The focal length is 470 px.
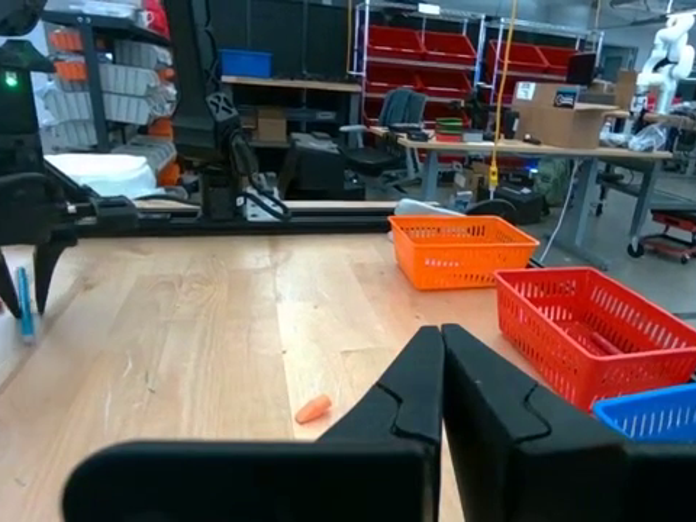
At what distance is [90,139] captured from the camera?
96.05 inches

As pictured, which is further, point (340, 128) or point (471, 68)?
point (471, 68)

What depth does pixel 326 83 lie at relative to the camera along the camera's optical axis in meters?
3.827

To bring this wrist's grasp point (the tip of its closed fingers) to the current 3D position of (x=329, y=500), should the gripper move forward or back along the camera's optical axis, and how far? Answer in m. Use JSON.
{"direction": "back", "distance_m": 0.071}

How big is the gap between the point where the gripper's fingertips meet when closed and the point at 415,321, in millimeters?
349

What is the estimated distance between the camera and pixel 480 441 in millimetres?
71

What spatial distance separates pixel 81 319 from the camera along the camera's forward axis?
0.433 metres

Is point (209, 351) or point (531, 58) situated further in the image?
point (531, 58)

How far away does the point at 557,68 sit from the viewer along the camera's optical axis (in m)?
4.280

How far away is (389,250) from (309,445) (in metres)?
0.602

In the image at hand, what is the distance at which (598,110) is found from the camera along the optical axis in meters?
2.541

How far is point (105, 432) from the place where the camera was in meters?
0.304

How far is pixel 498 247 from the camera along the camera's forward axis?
19.70 inches

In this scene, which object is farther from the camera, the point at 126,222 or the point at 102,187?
the point at 102,187

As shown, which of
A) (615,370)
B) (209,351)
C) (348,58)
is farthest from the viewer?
(348,58)

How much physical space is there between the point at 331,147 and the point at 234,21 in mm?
1733

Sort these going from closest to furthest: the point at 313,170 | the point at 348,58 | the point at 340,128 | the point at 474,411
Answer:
the point at 474,411 < the point at 313,170 < the point at 340,128 < the point at 348,58

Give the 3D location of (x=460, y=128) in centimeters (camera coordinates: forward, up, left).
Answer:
(257.6, 74.0, -63.1)

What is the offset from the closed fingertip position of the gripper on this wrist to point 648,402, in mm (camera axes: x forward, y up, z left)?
(145, -62, -152)

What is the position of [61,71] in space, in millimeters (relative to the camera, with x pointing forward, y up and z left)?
(2281, 870, 1307)

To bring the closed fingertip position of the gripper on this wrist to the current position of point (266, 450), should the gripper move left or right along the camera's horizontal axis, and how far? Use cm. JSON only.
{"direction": "left", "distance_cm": 2.7}

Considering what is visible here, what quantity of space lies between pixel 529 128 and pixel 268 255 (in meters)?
2.544

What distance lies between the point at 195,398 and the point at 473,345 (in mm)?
289

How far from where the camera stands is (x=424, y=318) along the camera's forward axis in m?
0.455

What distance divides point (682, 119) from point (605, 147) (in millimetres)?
628

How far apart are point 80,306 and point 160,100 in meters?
2.480

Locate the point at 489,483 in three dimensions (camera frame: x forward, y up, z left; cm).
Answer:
(6.7, -3.3, -2.1)
